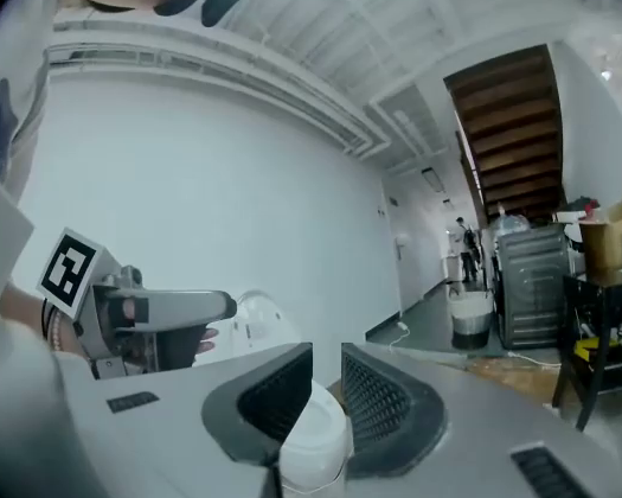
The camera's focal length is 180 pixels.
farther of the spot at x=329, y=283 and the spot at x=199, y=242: The spot at x=329, y=283
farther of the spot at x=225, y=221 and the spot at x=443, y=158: The spot at x=443, y=158
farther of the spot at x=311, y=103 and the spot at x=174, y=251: The spot at x=311, y=103
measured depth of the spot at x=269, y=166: 1.3 metres
